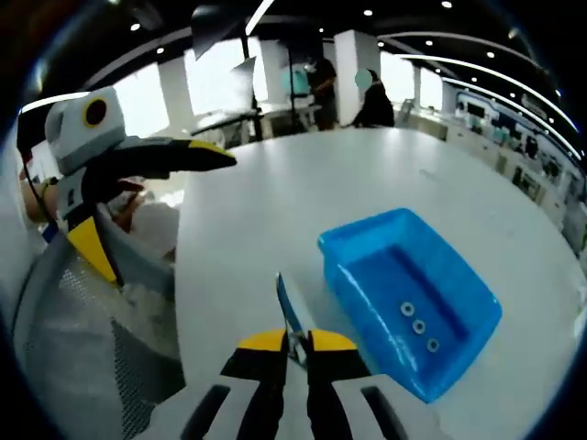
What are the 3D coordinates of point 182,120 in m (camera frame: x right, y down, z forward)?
(-2.195, -2.193, 2.799)

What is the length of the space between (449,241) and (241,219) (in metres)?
0.33

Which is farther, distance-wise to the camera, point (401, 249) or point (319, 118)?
point (319, 118)

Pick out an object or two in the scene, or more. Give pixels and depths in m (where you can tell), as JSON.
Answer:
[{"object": "tweezers", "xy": [289, 307]}, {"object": "blue container", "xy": [367, 276], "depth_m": 0.200}]

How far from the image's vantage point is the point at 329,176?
0.39 m

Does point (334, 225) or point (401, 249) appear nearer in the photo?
point (401, 249)

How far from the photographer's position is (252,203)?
0.33 meters

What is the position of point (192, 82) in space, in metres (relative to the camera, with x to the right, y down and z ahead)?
(-1.933, -2.820, 2.398)

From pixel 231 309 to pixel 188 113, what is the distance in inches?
159.37

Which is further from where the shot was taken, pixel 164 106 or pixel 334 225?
pixel 164 106

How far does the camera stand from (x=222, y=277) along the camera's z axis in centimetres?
21.6

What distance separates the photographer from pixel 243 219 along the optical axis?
30.0 cm

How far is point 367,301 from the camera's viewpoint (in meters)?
0.13

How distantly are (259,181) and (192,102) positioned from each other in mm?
3784

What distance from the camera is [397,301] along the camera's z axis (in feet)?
0.57

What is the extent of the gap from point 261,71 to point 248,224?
13.217ft

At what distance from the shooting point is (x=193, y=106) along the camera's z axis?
2718mm

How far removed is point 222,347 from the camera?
15.1 centimetres
